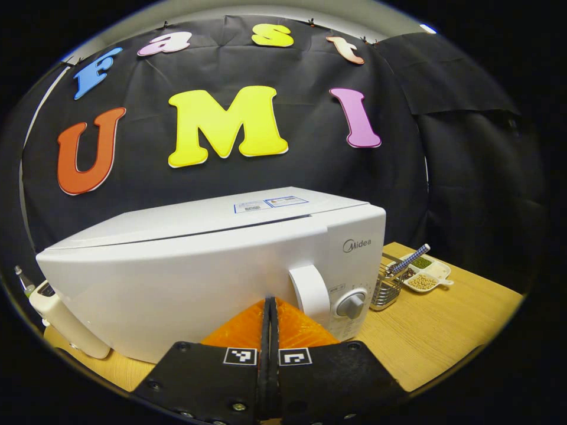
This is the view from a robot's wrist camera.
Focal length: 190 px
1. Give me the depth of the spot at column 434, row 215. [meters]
0.646 metres.
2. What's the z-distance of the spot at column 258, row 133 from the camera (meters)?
0.493 metres.
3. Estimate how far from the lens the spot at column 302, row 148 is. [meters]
0.532 metres.
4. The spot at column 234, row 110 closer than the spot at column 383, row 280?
No.
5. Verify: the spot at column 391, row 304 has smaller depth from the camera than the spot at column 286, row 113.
Yes.
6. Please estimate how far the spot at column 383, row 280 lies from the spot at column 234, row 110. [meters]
0.591 metres.
